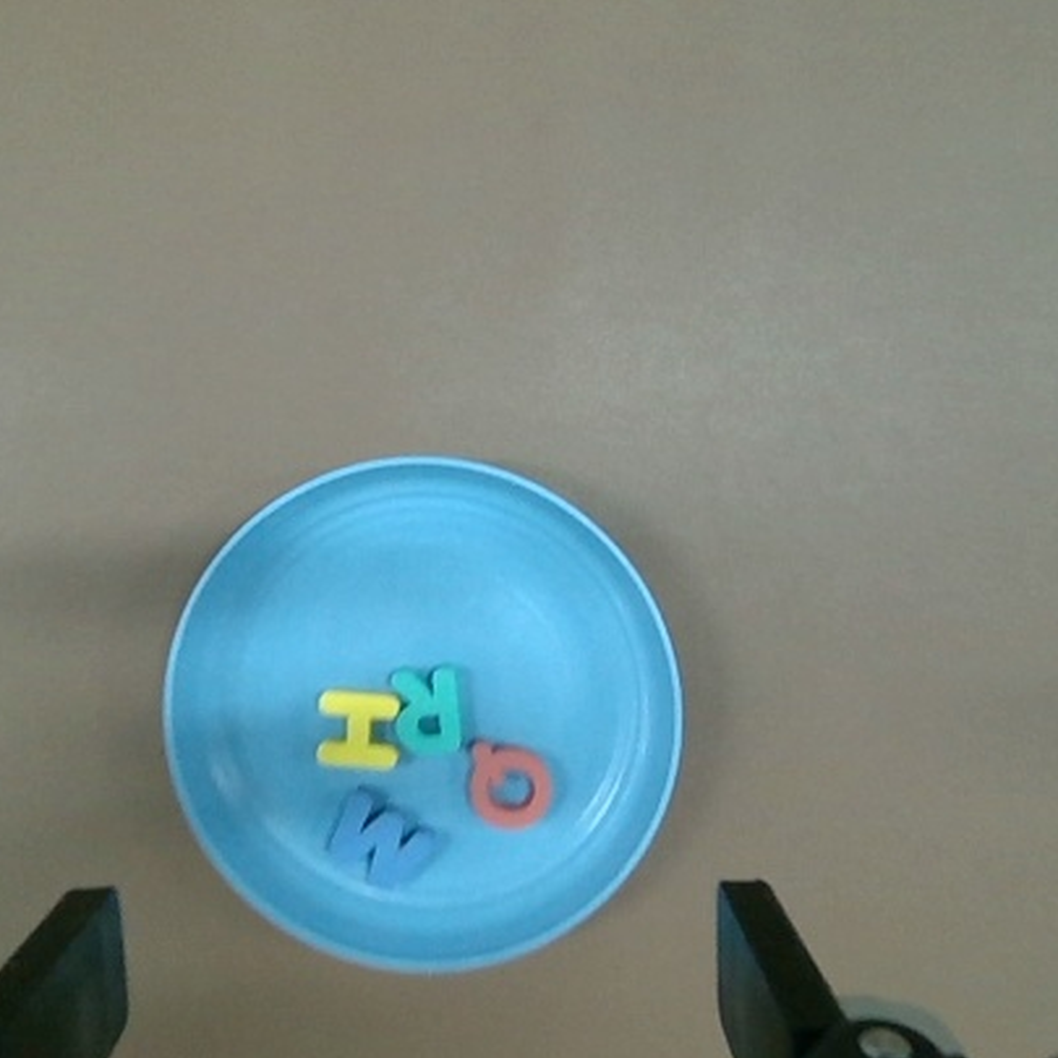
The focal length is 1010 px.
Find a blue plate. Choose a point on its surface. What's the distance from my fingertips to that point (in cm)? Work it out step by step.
Where the fingertips would meet: at (422, 897), depth ≈ 16.4 cm
Blue plate: at (416, 565), depth ≈ 40.0 cm
Forward = object depth - fingertip depth = 40.0 - 16.4 = 23.6 cm
Right of the fingertips ≈ -1.8 cm
Down from the fingertips ≈ -4.6 cm
Distance = √(forward² + right² + down²) = √(23.6² + (-1.8)² + (-4.6)²) = 24.1 cm
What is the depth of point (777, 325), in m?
0.394
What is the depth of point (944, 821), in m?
0.401
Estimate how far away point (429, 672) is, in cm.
40.3
